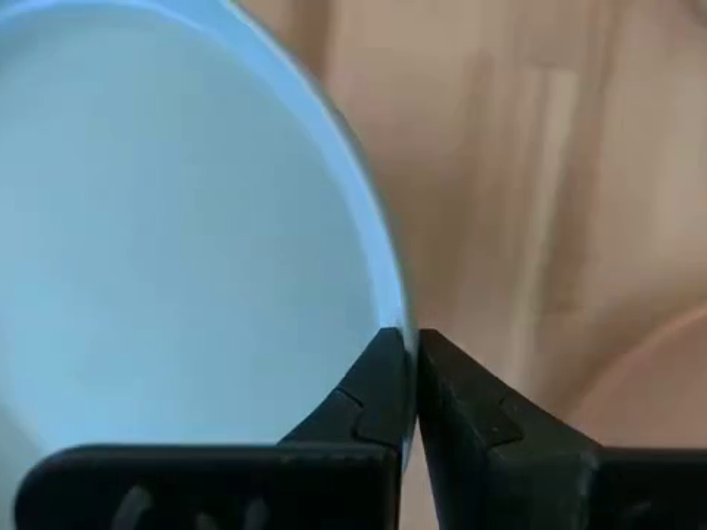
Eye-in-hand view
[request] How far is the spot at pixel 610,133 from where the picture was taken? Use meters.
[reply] Approximately 0.166 m.
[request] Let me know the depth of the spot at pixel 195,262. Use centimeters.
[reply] Approximately 13.0 cm.
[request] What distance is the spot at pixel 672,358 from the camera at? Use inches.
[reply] Approximately 6.6 in.
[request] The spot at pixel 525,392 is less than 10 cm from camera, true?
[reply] Nope.
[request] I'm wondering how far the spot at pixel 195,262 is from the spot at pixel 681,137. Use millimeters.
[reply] Approximately 168 mm.
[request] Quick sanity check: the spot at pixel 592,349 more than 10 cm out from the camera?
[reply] Yep.
